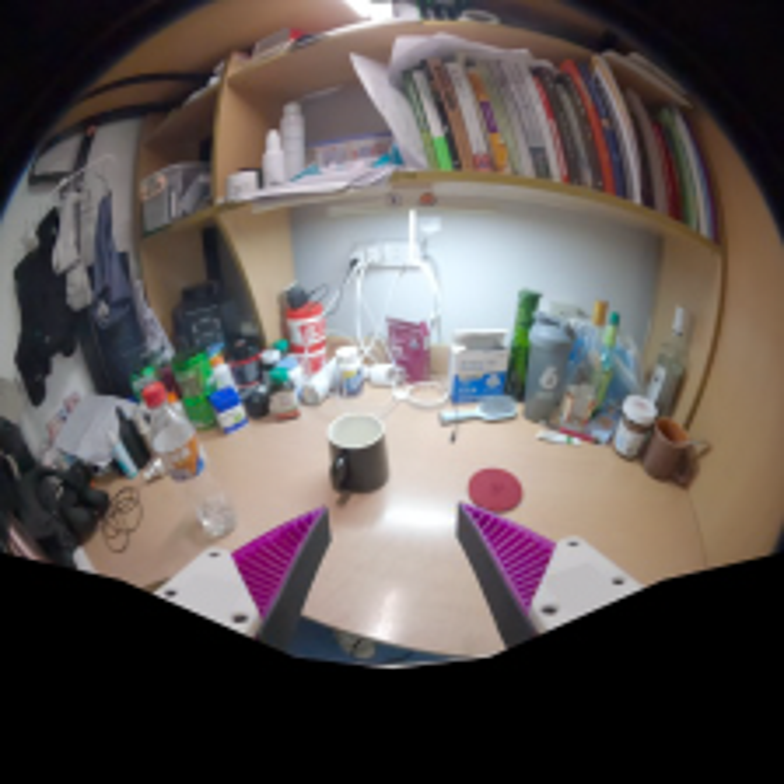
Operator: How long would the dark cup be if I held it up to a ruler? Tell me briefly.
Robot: 122 millimeters end to end.
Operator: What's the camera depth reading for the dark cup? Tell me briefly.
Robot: Around 434 millimeters.
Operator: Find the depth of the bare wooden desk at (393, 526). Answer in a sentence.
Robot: The depth is 423 millimeters.
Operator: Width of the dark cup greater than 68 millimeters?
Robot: Yes.
